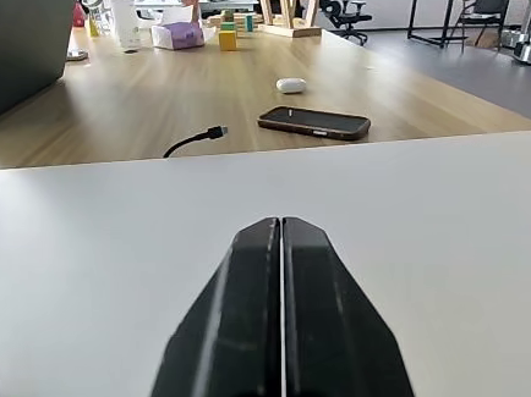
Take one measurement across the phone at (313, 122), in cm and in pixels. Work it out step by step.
Physical span: about 15.5 cm
Edges: (261, 115), (367, 130)
Span in the image = sqrt((367 - 261)^2 + (130 - 115)^2) = 107 px
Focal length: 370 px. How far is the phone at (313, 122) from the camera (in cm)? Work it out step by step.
Depth = focal length * physical span / span in the image = 370 * 15.5 / 107 = 53.6 cm
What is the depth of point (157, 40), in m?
1.205
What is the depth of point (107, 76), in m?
0.822
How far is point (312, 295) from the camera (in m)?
0.067
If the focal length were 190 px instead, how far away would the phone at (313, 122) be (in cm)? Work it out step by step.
Depth = focal length * physical span / span in the image = 190 * 15.5 / 107 = 27.5 cm
